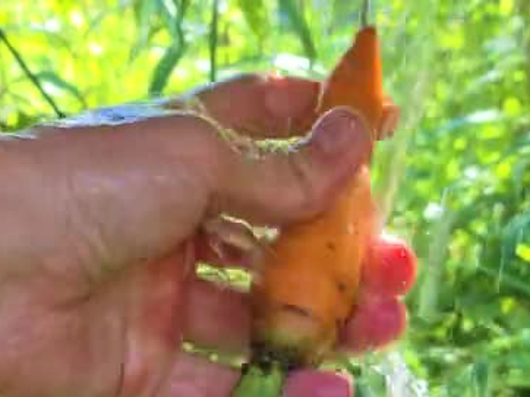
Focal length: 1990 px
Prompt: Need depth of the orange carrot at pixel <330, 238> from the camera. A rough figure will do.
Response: about 69 cm

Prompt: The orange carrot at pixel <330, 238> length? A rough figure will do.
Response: about 12 cm

